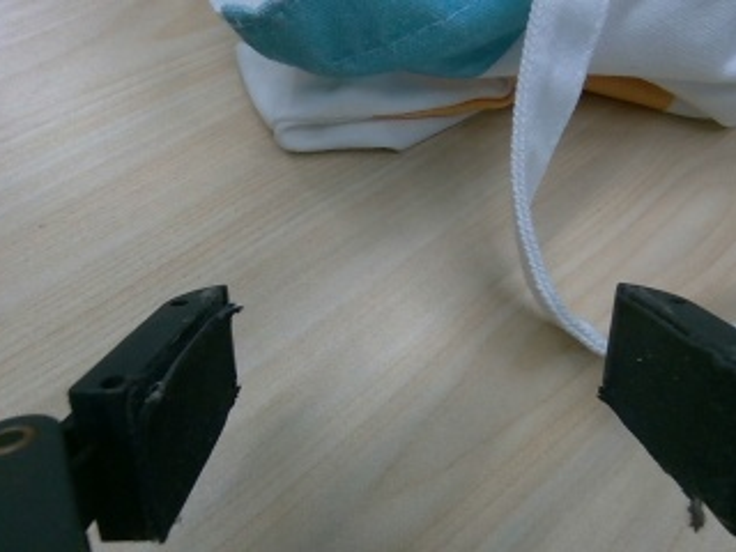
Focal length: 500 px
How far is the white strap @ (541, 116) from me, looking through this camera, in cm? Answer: I'd estimate 11.9 cm.
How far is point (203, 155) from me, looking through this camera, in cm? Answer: I'd estimate 16.5 cm.
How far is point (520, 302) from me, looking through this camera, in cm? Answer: I'd estimate 14.4 cm.
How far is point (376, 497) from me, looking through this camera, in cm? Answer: I'd estimate 11.6 cm.
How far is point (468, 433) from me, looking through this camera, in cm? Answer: I'd estimate 12.4 cm.
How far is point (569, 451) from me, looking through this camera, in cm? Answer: I'd estimate 12.3 cm.
